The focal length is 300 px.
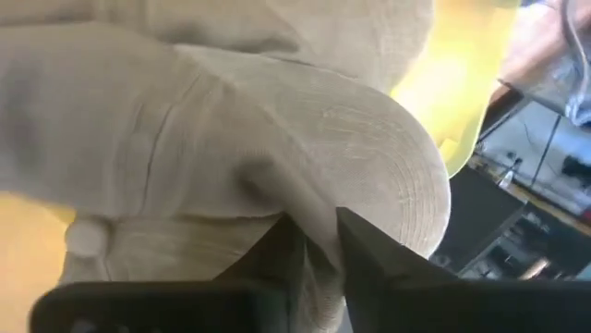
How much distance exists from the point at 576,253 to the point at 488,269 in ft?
1.84

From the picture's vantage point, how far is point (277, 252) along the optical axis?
0.07m

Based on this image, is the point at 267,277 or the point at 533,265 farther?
the point at 533,265

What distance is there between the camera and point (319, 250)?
92mm

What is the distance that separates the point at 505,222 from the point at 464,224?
0.786ft

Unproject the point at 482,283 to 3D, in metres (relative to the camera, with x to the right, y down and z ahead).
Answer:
(0.023, 0.014, 0.036)

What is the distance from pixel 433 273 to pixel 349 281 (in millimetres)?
30

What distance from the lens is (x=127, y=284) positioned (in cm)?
3.5

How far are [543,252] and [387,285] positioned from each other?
2868 millimetres

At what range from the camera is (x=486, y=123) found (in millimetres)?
328

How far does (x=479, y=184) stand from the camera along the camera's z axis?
6.923 feet

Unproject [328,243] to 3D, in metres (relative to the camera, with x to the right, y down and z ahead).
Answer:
(0.011, 0.023, 0.092)

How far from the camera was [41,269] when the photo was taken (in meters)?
0.16

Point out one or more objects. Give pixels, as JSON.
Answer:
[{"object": "stitched brim", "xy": [388, 176]}]

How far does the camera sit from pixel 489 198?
79.94 inches

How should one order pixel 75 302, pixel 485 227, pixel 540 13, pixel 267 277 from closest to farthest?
1. pixel 75 302
2. pixel 267 277
3. pixel 540 13
4. pixel 485 227

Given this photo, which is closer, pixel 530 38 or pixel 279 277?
pixel 279 277

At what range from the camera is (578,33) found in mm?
329
